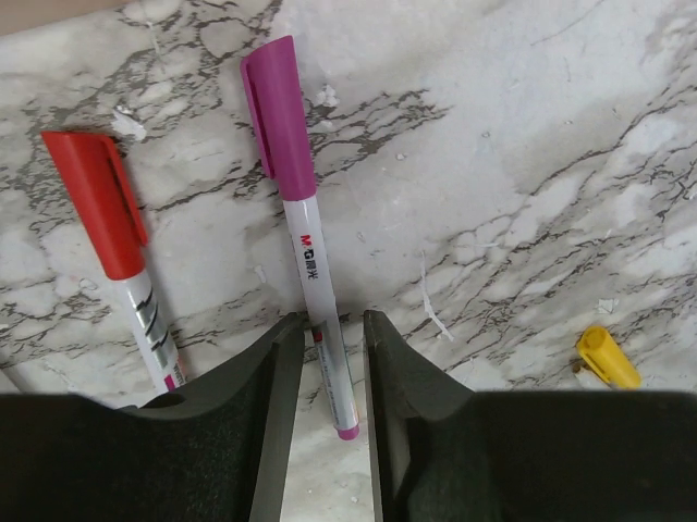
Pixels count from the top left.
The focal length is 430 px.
Is there more horizontal room between the yellow cap seen at x=599, y=348 and the left edge of the photo than between it and the right edge?
Answer: yes
Suppose the left side of the image were blacked out. Would the yellow cap seen at x=599, y=348 be hidden?
Answer: no
